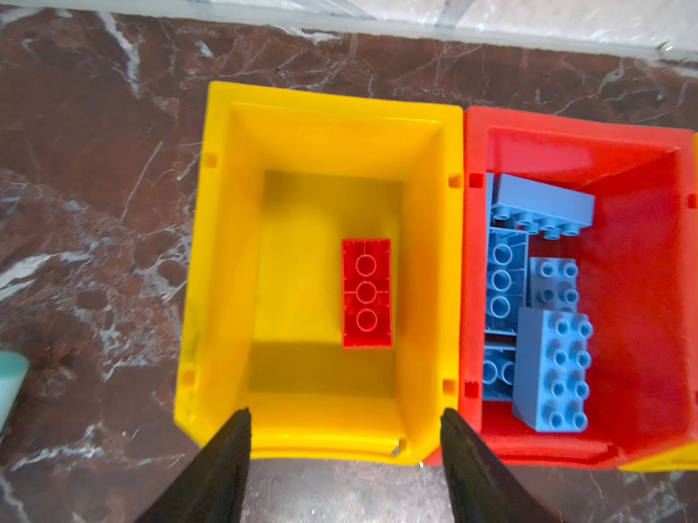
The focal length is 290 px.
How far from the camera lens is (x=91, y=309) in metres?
0.193

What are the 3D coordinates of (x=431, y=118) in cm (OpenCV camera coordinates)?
(3.9, -6.3, 13.9)

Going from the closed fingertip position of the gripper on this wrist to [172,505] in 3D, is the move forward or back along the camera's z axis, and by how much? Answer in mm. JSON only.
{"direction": "back", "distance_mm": 36}

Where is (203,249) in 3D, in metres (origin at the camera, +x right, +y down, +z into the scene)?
(-0.063, -0.005, 0.126)

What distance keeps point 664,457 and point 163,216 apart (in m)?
0.325

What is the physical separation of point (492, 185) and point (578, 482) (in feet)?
0.686

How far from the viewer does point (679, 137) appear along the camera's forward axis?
0.490ft

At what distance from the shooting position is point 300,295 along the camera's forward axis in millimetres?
203

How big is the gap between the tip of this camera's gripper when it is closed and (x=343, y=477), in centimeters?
13.6

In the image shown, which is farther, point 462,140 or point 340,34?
point 340,34

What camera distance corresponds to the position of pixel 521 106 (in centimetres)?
22.8

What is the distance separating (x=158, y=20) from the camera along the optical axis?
21.0 centimetres

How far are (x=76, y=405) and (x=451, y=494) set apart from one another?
0.233m

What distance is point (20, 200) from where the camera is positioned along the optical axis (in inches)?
7.64

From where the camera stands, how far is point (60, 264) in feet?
0.635

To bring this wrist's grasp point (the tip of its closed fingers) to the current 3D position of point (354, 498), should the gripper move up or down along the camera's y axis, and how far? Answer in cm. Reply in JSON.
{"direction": "down", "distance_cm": 10.0}

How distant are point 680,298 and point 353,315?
6.46 inches

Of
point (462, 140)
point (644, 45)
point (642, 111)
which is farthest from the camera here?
point (644, 45)

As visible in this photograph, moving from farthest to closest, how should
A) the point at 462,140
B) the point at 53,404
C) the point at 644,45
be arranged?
the point at 644,45 → the point at 53,404 → the point at 462,140

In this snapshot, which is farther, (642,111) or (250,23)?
(642,111)

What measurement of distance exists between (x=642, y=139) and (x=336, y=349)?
20.0 cm

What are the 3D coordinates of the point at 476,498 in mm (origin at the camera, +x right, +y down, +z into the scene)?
(31, 54, 72)

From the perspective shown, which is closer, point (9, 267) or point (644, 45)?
point (9, 267)

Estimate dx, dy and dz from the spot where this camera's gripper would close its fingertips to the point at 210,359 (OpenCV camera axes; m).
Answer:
(-0.061, -0.009, 0.035)

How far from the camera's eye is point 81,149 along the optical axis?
0.200m

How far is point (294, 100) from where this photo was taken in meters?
0.134

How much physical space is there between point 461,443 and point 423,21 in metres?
0.285
